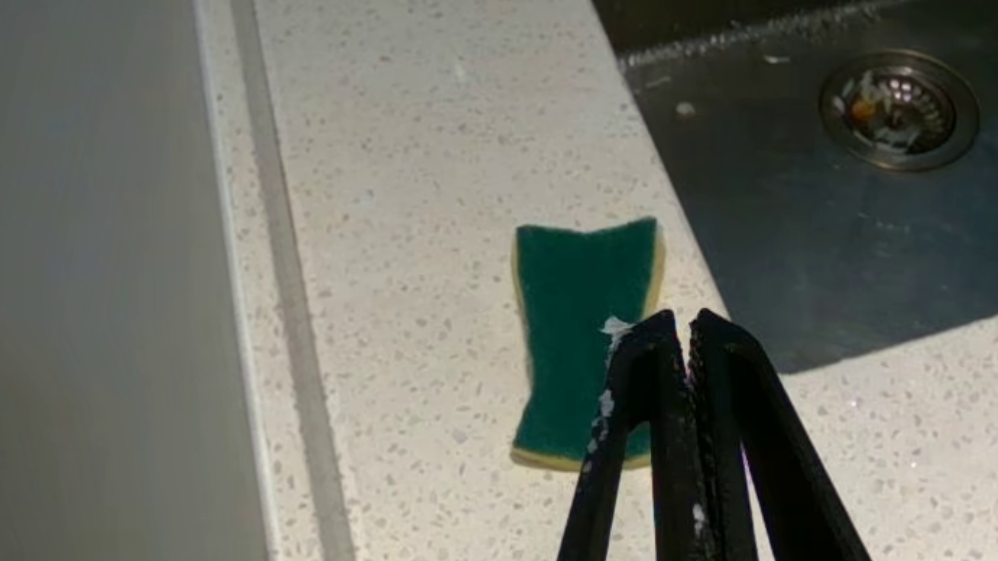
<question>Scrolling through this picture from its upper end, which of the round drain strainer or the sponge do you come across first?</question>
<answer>The round drain strainer.</answer>
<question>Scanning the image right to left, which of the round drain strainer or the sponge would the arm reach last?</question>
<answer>The sponge.</answer>
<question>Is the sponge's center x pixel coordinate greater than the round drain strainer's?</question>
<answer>No.</answer>
